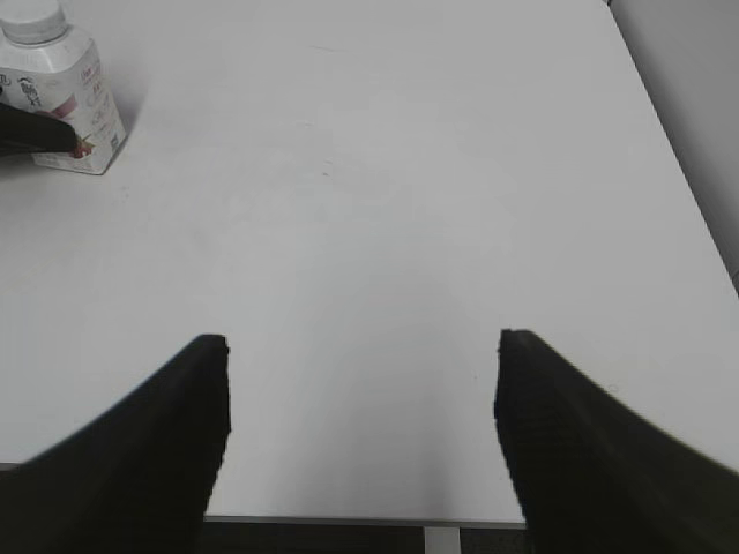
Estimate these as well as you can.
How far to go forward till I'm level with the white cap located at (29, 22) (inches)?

Something like 12.3 in.

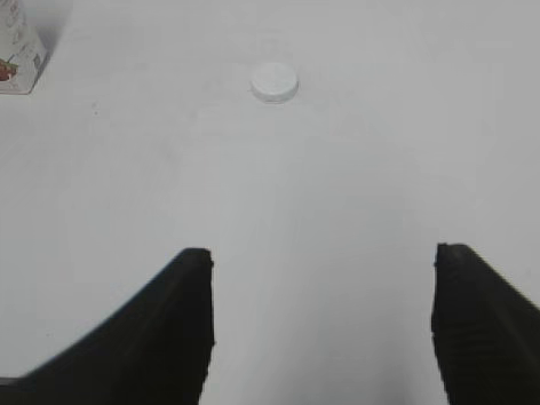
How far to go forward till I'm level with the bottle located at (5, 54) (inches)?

Something like 13.3 in.

